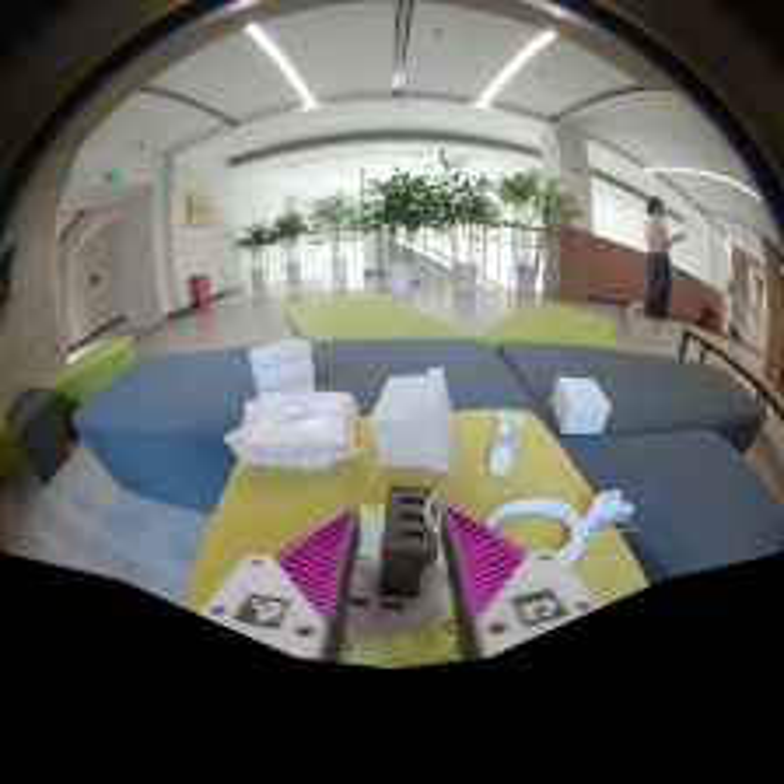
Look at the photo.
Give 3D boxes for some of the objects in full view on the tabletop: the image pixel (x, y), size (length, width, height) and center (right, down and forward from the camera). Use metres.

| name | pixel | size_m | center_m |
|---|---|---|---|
| white charging cable | [610, 505] | [0.160, 0.060, 0.019] | [0.166, 0.124, 0.226] |

